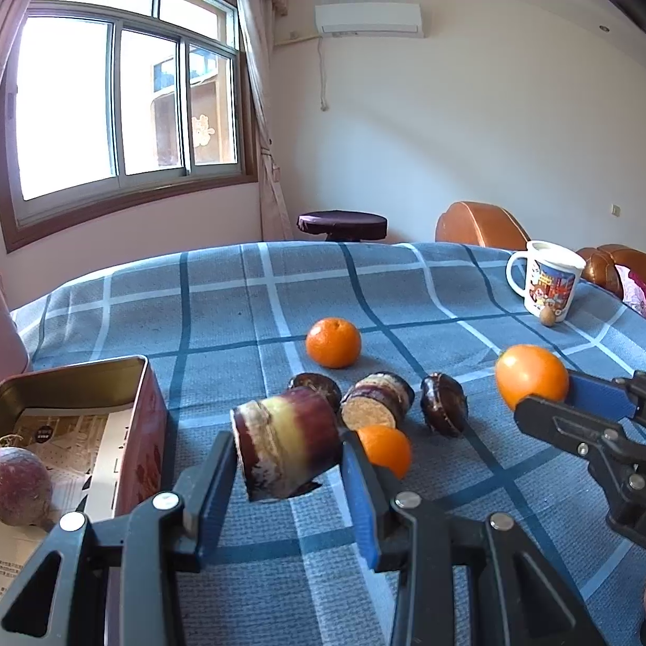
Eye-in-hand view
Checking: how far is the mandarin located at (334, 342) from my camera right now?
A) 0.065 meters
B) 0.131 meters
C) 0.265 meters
C) 0.265 meters
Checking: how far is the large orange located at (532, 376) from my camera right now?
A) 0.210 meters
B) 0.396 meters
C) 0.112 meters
C) 0.112 meters
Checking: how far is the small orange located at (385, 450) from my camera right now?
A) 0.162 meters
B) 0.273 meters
A) 0.162 meters
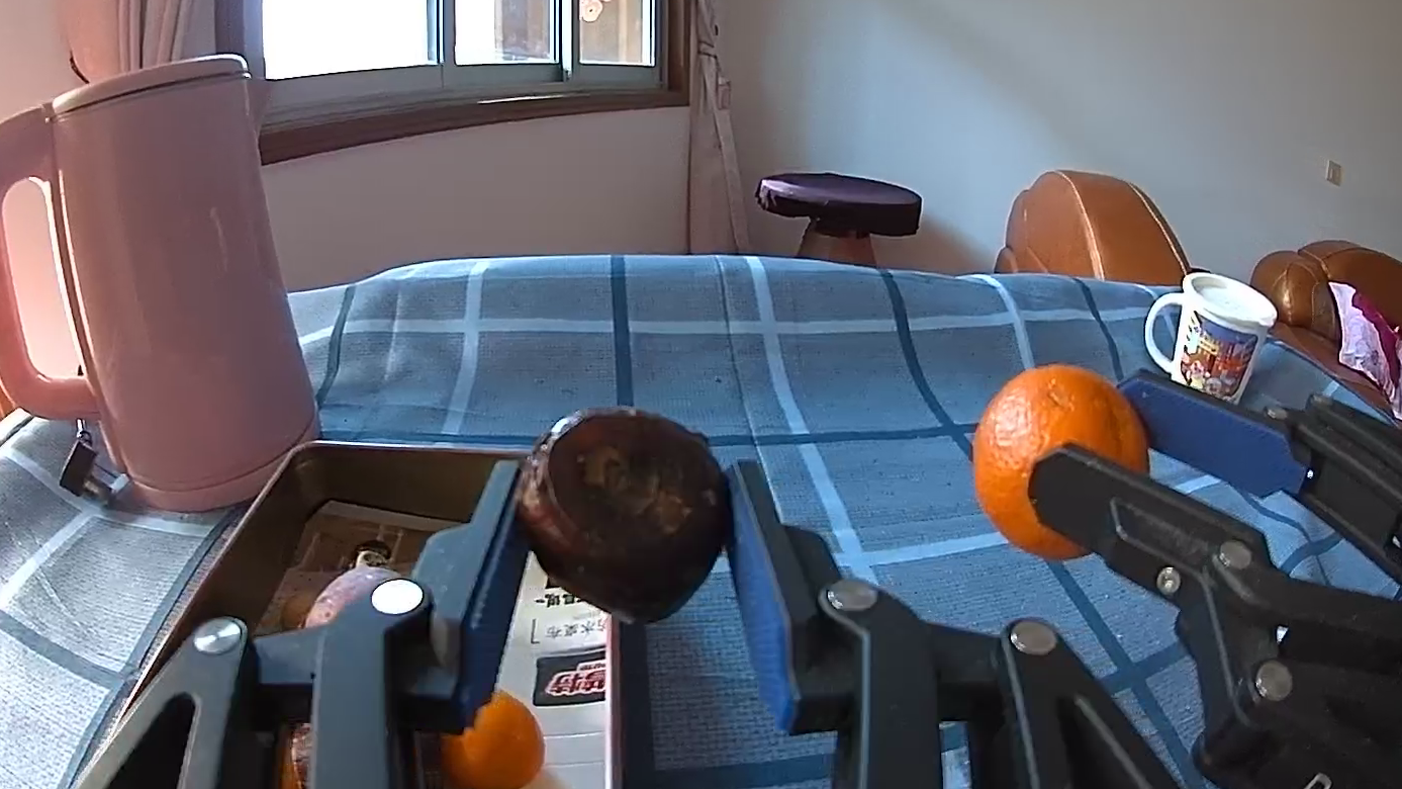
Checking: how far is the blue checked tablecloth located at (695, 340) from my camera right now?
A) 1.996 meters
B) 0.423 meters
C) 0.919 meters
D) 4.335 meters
B) 0.423 meters
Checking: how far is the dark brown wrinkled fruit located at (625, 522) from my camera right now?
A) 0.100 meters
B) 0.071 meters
A) 0.100 meters
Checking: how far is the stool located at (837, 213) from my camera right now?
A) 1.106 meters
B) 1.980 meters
B) 1.980 meters
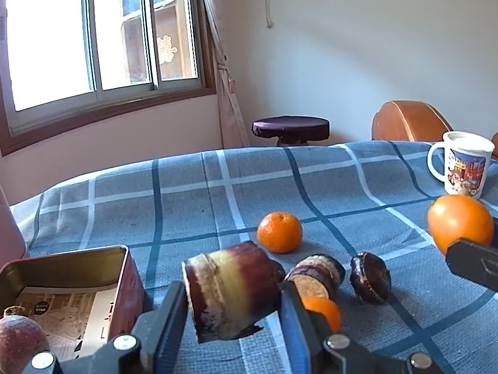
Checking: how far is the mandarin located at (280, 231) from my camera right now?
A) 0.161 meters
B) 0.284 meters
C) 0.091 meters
B) 0.284 meters
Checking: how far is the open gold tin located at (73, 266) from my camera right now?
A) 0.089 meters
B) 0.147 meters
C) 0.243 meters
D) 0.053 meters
C) 0.243 meters
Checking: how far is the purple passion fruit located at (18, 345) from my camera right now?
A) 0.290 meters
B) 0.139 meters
B) 0.139 meters
